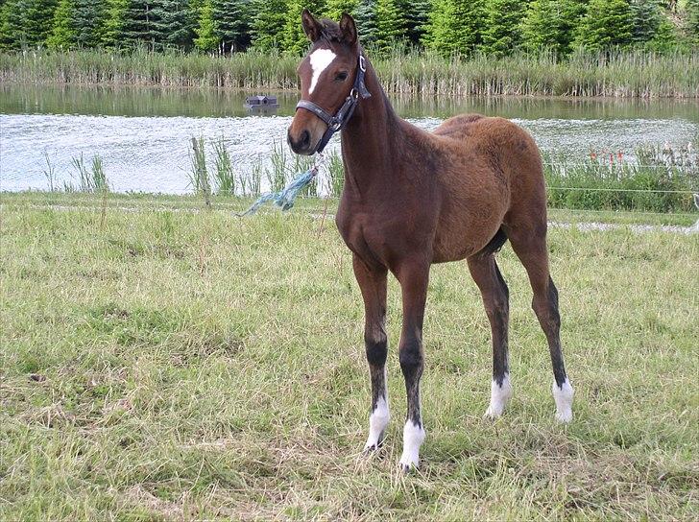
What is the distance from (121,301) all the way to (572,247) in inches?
202

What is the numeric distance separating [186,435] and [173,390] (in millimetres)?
581

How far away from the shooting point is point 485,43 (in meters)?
40.1

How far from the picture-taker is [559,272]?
8.34m

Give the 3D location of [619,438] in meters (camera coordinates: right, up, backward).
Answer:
(1.52, -0.99, -4.69)

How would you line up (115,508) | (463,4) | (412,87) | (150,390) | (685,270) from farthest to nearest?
(463,4), (412,87), (685,270), (150,390), (115,508)

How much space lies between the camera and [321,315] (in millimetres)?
6770

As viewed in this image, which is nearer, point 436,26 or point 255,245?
point 255,245

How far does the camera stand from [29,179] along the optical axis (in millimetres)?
16500

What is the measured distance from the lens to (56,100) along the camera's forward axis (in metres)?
31.9

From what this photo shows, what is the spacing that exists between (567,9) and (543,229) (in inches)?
1481

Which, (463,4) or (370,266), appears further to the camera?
(463,4)

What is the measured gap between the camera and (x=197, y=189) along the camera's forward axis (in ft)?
45.0

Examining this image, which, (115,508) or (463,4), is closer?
(115,508)

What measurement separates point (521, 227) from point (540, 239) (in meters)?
0.14

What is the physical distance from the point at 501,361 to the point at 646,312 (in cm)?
233

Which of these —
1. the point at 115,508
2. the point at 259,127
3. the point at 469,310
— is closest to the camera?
the point at 115,508

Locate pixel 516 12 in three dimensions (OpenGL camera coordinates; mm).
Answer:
(7944, 11836, -39844)

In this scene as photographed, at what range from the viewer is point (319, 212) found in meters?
11.7

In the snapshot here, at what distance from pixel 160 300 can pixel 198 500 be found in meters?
3.05

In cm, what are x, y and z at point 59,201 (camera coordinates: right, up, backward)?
(-431, 89, -1239)

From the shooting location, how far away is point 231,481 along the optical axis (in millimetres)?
4172

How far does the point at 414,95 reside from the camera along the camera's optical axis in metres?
30.5
